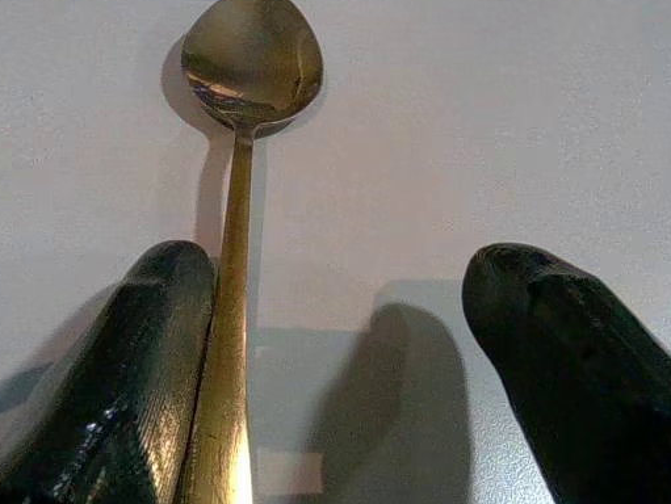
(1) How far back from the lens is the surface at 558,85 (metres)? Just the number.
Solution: 0.171
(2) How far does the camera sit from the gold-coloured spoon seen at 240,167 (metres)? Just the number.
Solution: 0.123
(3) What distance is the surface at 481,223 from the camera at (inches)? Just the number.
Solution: 5.4
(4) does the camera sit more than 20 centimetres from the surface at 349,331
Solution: No.
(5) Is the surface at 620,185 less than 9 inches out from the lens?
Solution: Yes.
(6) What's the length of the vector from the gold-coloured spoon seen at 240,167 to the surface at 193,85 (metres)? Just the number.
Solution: 0.027
